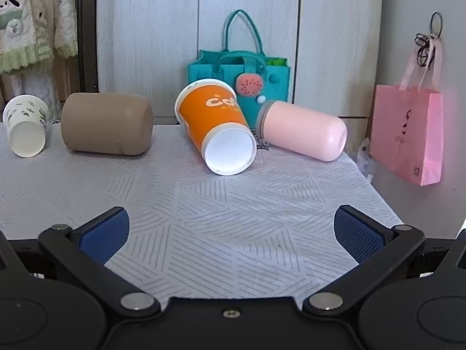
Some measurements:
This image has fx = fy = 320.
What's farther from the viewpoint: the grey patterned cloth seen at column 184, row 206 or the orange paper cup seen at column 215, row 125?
orange paper cup
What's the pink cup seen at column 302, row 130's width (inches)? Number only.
2.3
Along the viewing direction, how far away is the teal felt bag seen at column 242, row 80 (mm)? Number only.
890
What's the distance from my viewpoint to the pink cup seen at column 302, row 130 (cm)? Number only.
39.9
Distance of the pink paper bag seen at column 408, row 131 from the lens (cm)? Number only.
85.0
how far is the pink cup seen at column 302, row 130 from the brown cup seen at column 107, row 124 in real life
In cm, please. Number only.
23.9
